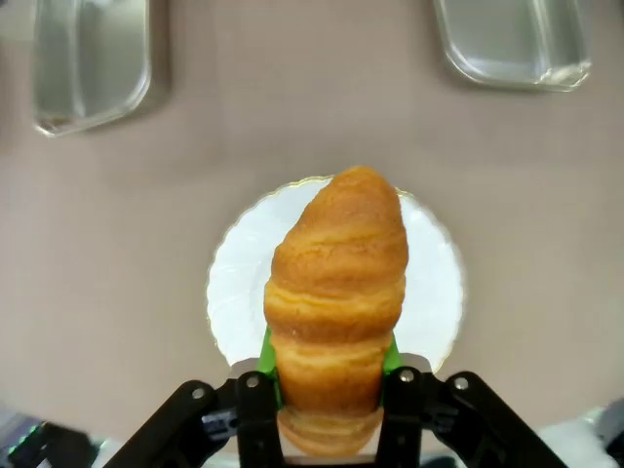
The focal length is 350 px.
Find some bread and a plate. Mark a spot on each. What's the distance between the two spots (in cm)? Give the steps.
Bread: pixel (334, 290), depth: about 10.7 cm
Plate: pixel (427, 327), depth: about 29.3 cm
Difference in the image plane: about 11.2 cm
Depth difference = 29.3 - 10.7 = 18.6 cm
Distance = sqrt(difference in the image plane^2 + depth difference^2) = sqrt(11.2^2 + 18.6^2) = 21.7 cm
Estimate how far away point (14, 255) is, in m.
0.320
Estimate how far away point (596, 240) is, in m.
0.271
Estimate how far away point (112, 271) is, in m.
0.313
